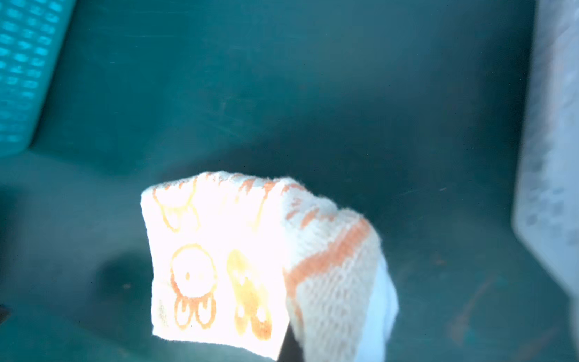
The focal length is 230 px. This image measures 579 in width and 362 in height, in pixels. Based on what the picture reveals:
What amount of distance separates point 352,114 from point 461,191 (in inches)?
3.96

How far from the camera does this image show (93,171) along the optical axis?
0.26m

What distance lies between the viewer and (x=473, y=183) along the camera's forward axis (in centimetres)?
16.8

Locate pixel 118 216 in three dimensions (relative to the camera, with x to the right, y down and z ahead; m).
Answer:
(-0.168, 0.032, 0.250)

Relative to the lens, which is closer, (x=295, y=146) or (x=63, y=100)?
(x=295, y=146)

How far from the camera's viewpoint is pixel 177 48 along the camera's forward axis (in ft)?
0.73

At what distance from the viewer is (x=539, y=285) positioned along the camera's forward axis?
0.533 feet

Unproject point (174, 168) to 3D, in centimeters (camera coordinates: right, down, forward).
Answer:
(-10.8, -1.2, 23.1)

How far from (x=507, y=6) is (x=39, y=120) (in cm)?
44.5

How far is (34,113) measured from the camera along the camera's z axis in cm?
24.8

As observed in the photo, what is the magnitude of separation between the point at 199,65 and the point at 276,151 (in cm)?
10.6

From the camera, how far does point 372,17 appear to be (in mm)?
177

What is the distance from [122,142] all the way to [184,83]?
0.09 metres

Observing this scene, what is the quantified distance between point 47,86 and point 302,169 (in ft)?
0.88

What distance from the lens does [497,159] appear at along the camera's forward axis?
16.3cm

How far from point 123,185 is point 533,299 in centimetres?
36.2

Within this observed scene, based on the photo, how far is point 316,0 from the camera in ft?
0.61

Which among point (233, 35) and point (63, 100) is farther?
point (63, 100)

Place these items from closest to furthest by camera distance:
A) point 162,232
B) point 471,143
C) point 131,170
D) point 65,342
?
point 471,143 < point 162,232 < point 131,170 < point 65,342

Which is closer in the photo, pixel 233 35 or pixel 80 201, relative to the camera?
pixel 233 35

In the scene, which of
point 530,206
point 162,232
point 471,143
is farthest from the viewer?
point 162,232

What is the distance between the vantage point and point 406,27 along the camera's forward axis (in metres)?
0.17

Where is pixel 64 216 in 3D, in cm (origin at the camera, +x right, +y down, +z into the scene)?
(-23.2, 3.4, 26.7)
